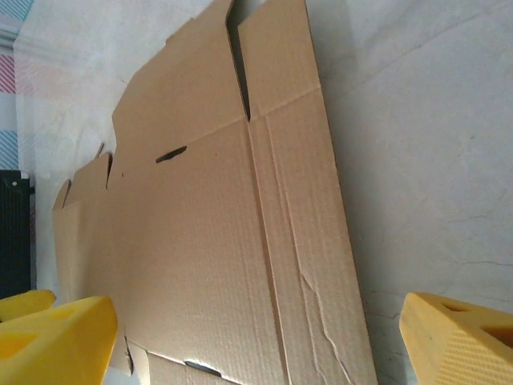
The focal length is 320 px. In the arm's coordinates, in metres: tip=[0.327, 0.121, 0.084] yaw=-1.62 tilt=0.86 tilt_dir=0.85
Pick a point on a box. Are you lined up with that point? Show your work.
Box: at (209, 228)
Going straight down, the gripper lands at: (346, 278)
Offset right in the image ≈ -0.090 m
Offset up in the image ≈ 0.018 m
Image right, in the arm's axes = (cos(yaw), sin(yaw)) = (cos(-1.62), sin(-1.62)) = (-0.049, -0.999)
Image up, in the arm's axes = (-sin(yaw), cos(yaw)) = (0.999, -0.049)
Move = offset right × image right + offset up × image up = -0.090 × (-0.049, -0.999) + 0.018 × (0.999, -0.049) = (0.022, 0.089) m
New position = tip + move = (0.327, 0.121) + (0.022, 0.089) = (0.349, 0.210) m
Length of the move = √(0.022² + 0.089²) = 0.092 m
Lined up (within 0.02 m)? 0.092 ≥ 0.02, so no
